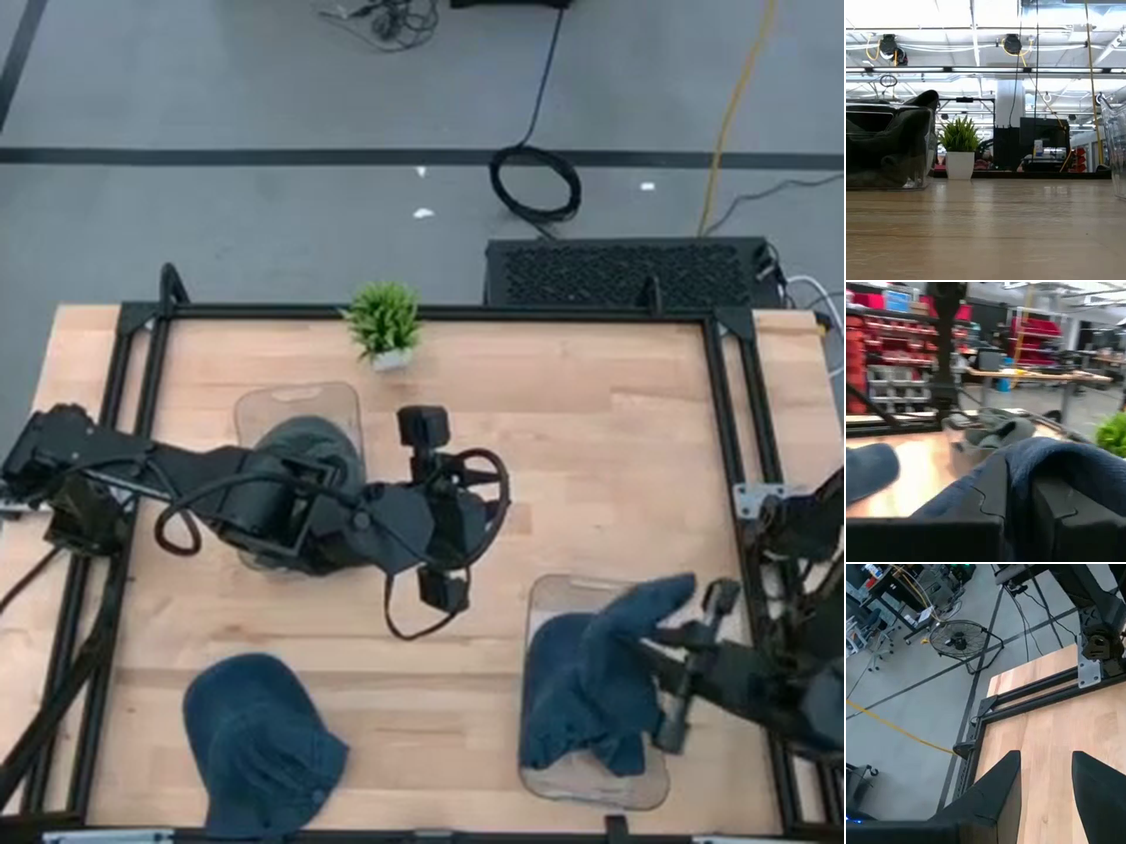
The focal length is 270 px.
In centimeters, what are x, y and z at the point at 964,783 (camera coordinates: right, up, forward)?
(-4.9, -19.1, 66.1)

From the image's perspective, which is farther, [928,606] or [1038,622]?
[928,606]

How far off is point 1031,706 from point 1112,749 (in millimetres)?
239

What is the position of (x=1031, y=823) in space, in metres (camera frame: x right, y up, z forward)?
(0.085, -0.221, 0.495)

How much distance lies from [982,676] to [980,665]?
18.9 centimetres

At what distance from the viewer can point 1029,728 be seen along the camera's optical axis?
641 millimetres

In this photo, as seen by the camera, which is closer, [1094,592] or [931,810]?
[1094,592]

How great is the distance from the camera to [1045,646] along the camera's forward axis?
90.34 inches

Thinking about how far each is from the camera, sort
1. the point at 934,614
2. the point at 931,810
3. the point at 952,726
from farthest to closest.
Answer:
the point at 934,614
the point at 952,726
the point at 931,810

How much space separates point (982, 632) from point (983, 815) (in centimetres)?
266.3

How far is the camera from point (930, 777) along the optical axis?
7.481 feet

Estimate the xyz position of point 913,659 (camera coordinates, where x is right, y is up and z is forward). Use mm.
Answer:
(-1086, 677, 4319)

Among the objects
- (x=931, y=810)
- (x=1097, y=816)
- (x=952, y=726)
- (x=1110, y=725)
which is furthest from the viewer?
(x=952, y=726)

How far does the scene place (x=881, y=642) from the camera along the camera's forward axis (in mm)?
5482

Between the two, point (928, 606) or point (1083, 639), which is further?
point (928, 606)

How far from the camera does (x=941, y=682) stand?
10.515 ft

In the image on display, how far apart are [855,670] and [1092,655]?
5.904m

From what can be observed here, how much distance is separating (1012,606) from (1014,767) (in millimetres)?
3310

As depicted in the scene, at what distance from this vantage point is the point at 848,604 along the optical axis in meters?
4.941

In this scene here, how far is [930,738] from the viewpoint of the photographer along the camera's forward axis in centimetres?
263.4

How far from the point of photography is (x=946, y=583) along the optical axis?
14.906ft

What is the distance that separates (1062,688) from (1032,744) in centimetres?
14.7

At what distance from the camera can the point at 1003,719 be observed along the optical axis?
2.369 feet
